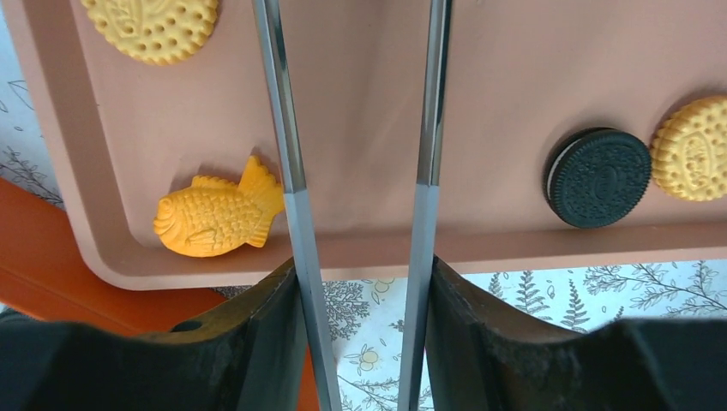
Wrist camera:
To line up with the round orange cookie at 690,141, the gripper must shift right.
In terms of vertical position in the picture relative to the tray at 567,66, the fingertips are further down.
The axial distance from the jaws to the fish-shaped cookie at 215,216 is 16 mm.
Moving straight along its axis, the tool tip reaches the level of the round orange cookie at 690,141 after 45 mm.
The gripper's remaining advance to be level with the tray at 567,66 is 68 mm.
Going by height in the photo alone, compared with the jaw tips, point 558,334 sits lower.
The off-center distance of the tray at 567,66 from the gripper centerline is 87 mm right.
